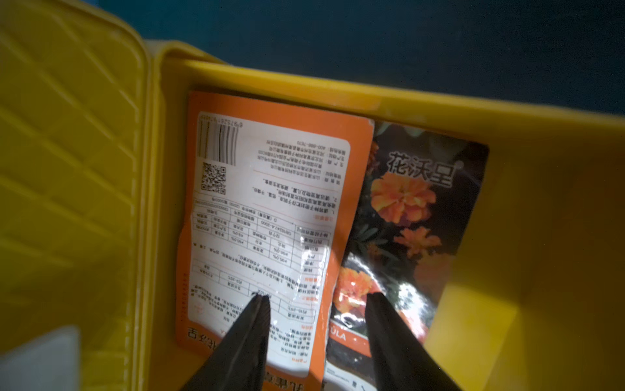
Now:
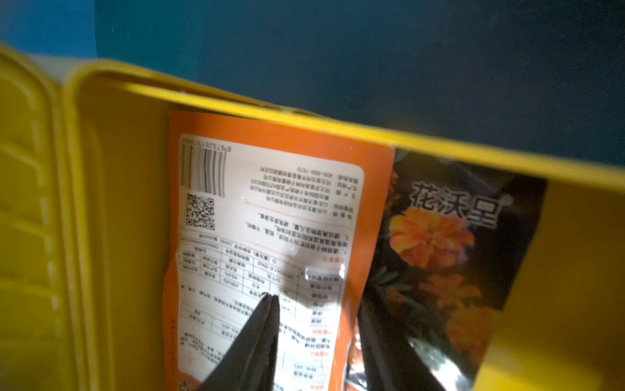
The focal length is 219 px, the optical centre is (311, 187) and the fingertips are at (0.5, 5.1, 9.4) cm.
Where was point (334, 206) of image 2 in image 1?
[326, 173]
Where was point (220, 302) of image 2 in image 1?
[227, 257]
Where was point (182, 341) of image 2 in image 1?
[192, 293]
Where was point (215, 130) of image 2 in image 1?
[230, 109]
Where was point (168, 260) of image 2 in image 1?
[183, 221]
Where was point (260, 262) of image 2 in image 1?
[263, 221]
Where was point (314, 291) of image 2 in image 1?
[307, 244]
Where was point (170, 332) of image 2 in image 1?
[182, 284]
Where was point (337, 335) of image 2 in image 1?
[324, 282]
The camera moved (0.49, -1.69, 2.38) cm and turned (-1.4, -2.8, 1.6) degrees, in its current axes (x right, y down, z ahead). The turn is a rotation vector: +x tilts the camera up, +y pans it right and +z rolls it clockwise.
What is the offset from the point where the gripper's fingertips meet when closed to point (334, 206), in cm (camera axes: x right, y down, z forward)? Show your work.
Match in image 1: (326, 173)
Lens distortion: small
With the camera's turn undone = (326, 173) rotated by (1.4, 2.8, -1.6) degrees = (336, 167)
Disparity in y = 167 - 206 = -39 px
Pixels from centre = 167 - 187 = -20 px
Depth = (focal length * move down - pixels from centre * move ahead) / disparity = (219 * (-1.69) - (-20) * 2.38) / (-39) = (-370.11 - (-47.6)) / (-39) = -322.51 / (-39) = 8.3 cm
Right of the camera = (x - centre x) * depth / focal length = (334 - 311) * 8.3 / 219 = 0.9 cm
Down from the camera = (y - centre y) * depth / focal length = (206 - 187) * 8.3 / 219 = 0.7 cm
Offset = (right, down, depth) - fingertips = (0.9, 0.7, 8.3) - (0.5, 5.1, 9.4) = (0.4, -4.4, -1.1) cm
Between the fingers? no
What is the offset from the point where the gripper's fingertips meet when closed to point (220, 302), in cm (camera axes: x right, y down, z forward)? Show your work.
Match in image 1: (227, 257)
Lens distortion: small
With the camera's turn undone = (227, 257) rotated by (1.4, 2.8, -1.6) degrees = (241, 252)
Disparity in y = 252 - 302 = -50 px
Pixels from centre = 252 - 187 = 65 px
Depth = (focal length * move down - pixels from centre * move ahead) / disparity = (219 * (-1.69) - 65 * 2.38) / (-50) = (-370.11 - 154.7) / (-50) = -524.81 / (-50) = 10.5 cm
Right of the camera: about -4.4 cm
Down from the camera: about 5.2 cm
Offset = (right, down, depth) - fingertips = (-4.4, 5.2, 10.5) - (0.5, 5.1, 9.4) = (-4.9, 0.1, 1.1) cm
Between the fingers? maybe
